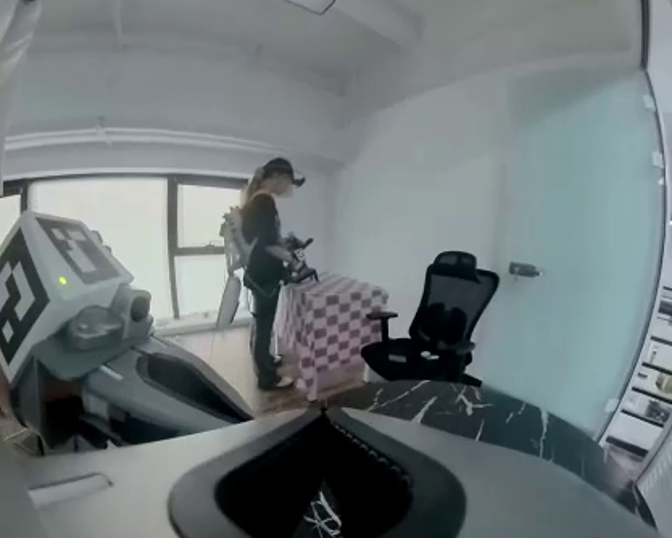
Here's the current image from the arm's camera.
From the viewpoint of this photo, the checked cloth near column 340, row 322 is one hundred fifty-eight centimetres away.
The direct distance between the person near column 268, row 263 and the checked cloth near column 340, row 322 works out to sixty-three centimetres.
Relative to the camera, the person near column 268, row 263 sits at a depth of one hundred sixty centimetres.
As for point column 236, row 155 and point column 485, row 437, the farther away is point column 236, row 155.
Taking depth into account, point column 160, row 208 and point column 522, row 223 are three hundred forty-five centimetres apart.
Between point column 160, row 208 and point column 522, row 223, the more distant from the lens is point column 160, row 208.
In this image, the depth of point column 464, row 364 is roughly one hundred twenty centimetres.
